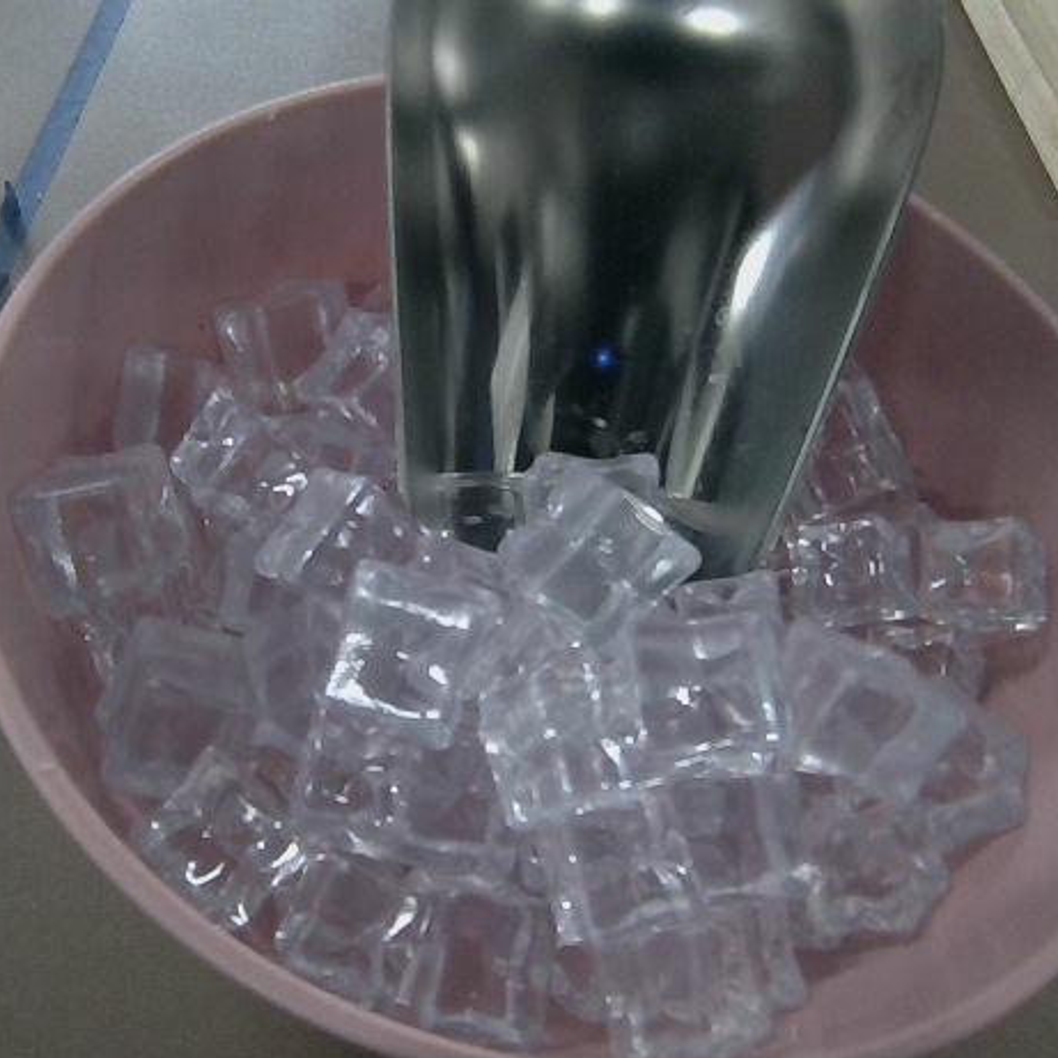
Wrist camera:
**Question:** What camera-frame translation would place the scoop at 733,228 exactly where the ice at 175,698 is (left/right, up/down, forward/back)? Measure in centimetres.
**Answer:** left 9.6, down 8.3, back 1.6

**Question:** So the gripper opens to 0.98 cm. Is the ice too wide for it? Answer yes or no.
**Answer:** yes

